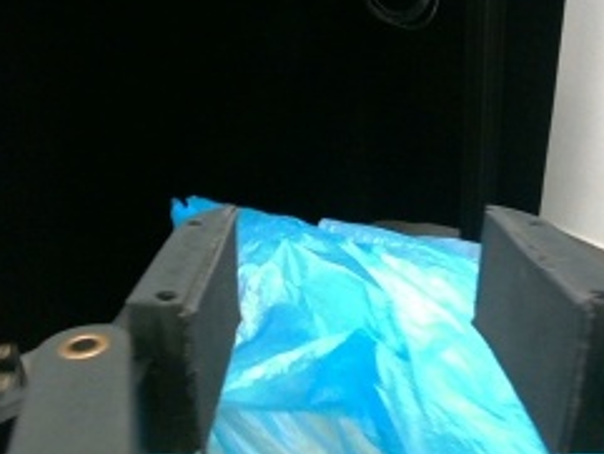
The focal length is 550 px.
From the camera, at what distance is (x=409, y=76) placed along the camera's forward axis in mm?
1561

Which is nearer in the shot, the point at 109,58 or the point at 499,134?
the point at 109,58

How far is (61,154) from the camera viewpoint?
1221 millimetres

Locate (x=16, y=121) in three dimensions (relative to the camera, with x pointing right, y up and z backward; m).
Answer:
(-0.600, 0.222, -1.149)

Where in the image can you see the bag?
(337, 324)

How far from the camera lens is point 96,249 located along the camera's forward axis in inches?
53.45

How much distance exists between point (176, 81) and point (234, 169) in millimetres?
282

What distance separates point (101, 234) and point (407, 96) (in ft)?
3.051

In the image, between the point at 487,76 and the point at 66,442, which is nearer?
the point at 66,442

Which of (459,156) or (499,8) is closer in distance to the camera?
(499,8)

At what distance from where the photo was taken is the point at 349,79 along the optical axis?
4.895 ft

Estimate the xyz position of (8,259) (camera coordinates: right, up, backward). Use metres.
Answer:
(-0.670, -0.074, -1.261)

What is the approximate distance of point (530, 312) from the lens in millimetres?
85

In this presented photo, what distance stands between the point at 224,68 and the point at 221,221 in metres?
1.286

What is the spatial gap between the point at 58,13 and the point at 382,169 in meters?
0.984

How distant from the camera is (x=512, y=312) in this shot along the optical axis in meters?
0.091

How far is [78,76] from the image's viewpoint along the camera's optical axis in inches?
46.03

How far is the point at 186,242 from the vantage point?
9.0cm
